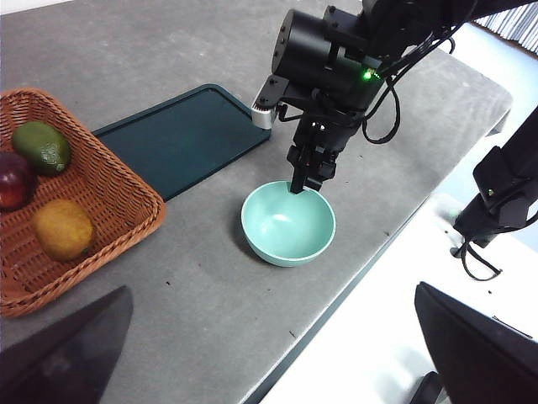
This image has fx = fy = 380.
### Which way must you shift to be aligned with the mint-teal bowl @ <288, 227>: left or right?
That's right.

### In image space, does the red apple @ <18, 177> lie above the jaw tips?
Yes.

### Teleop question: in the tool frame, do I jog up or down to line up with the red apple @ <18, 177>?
In the end effector's frame, pointing straight at the red apple @ <18, 177> requires the gripper to move down.

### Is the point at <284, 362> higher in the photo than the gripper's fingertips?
No.

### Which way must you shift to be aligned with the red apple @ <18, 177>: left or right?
That's left.

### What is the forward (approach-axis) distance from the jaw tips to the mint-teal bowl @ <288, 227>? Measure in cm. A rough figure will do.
Roughly 38 cm ahead of the tips.

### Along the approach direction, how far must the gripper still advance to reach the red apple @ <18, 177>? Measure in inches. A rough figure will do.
About 12 in, forward only.

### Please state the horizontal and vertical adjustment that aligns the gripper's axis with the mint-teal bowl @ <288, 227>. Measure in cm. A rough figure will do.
It's 2 cm to the right and 15 cm down in the gripper's frame.

